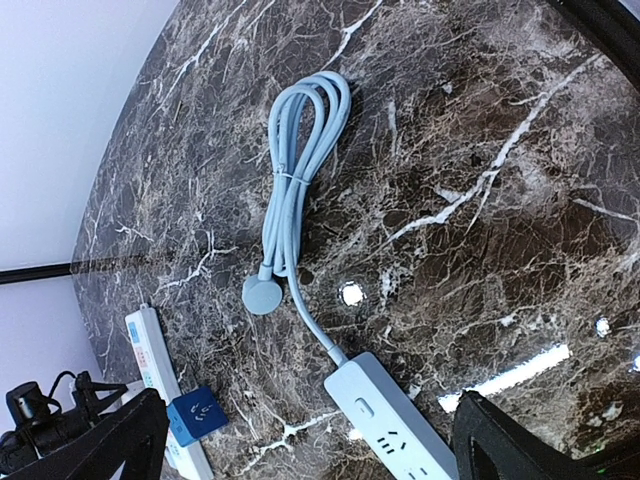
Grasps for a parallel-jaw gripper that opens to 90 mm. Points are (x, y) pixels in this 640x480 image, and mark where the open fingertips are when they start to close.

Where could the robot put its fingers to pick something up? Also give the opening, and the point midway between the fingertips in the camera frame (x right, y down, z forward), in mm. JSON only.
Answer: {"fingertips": [[259, 218], [321, 219]], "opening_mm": 71, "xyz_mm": [-20, -20, 298]}

